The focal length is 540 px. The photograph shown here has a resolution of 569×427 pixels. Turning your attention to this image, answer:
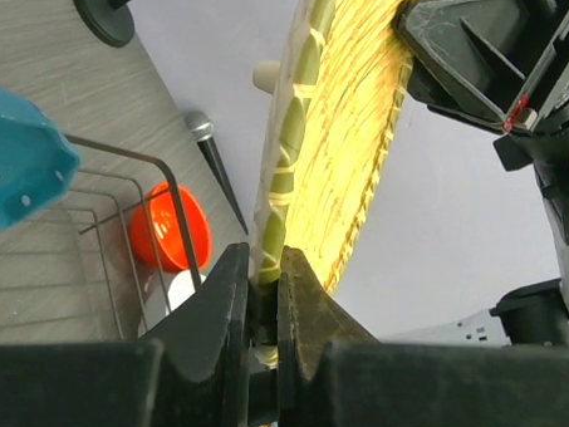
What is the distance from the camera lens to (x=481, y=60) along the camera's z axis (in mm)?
258

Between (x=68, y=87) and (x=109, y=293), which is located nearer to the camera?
(x=109, y=293)

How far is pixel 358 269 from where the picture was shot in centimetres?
94.3

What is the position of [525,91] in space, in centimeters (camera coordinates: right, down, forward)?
(11.9, -6.0, 26.6)

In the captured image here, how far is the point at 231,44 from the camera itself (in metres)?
0.827

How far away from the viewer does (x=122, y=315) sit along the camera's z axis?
57.6cm

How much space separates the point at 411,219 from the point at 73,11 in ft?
1.915

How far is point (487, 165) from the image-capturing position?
81.5 cm

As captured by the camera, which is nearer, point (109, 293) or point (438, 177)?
point (109, 293)

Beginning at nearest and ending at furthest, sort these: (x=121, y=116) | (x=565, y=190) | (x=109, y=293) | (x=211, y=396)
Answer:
1. (x=211, y=396)
2. (x=565, y=190)
3. (x=109, y=293)
4. (x=121, y=116)

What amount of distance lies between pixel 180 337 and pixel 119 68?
0.722 m

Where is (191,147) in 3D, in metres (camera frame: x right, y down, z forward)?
(-0.145, -0.104, 0.839)

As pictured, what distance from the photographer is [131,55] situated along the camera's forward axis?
773 millimetres

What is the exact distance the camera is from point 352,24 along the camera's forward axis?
0.182 meters

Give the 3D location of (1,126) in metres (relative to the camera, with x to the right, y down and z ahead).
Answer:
(-0.149, -0.046, 0.278)

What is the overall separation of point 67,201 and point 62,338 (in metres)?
0.143

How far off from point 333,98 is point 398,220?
0.719 m

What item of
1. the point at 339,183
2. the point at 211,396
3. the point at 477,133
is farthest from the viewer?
the point at 477,133

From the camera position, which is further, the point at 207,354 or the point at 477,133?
the point at 477,133

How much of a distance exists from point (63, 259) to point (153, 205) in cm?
12.4

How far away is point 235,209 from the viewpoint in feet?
2.985

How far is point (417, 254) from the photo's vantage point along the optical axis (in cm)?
90.3

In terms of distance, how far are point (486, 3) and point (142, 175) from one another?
1.743 ft
